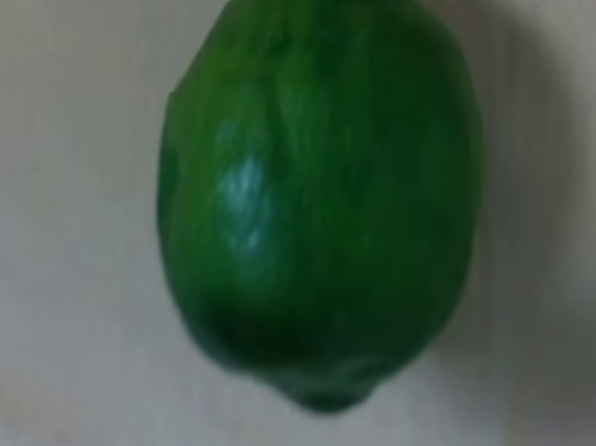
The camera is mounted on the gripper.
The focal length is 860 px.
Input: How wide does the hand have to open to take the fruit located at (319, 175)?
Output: 0.06 meters
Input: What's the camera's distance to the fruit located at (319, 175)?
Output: 0.14 meters
